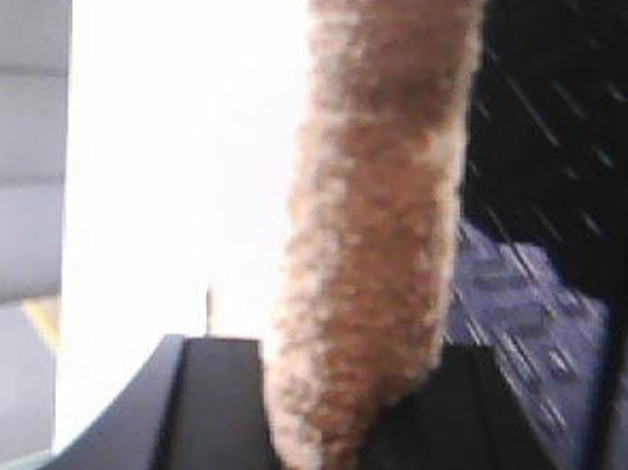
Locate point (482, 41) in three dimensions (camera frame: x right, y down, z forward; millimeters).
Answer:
(34, -39, 206)

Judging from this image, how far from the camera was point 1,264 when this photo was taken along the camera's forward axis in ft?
3.884

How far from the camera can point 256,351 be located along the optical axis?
110mm

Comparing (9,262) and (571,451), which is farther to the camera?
(9,262)

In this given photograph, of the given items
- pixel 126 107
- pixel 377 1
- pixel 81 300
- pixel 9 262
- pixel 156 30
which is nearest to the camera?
pixel 377 1

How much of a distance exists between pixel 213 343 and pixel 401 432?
25mm

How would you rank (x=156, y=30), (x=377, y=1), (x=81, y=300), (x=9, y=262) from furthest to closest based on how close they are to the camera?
(x=9, y=262) > (x=81, y=300) > (x=156, y=30) > (x=377, y=1)

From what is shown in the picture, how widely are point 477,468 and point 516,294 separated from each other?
11.6 cm

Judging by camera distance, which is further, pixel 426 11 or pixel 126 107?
pixel 126 107

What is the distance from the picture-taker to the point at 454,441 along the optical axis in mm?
95

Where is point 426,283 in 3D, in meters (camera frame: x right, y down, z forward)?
(0.010, 0.004, 0.095)

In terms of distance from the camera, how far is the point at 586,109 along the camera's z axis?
185 millimetres

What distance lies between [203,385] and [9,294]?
1.120 metres

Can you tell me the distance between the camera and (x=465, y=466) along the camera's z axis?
92 millimetres

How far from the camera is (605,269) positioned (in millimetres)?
184

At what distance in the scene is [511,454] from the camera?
0.094 m

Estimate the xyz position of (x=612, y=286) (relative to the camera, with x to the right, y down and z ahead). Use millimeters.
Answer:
(52, 9, 184)

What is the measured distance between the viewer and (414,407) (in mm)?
100

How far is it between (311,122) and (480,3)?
18mm

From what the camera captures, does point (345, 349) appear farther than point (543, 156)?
No

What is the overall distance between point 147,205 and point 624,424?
0.395 meters

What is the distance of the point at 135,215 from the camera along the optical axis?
22.24 inches

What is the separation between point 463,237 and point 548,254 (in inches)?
0.96
